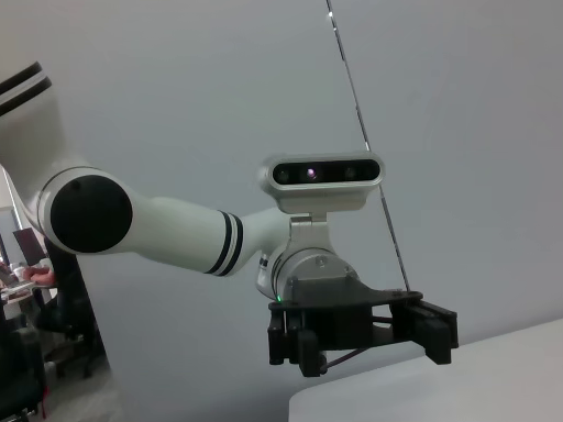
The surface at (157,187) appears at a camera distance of 886 millimeters.
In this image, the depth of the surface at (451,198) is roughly 872 millimeters.
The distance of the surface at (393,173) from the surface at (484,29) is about 216 millimeters.
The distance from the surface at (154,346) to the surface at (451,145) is 474 millimeters.
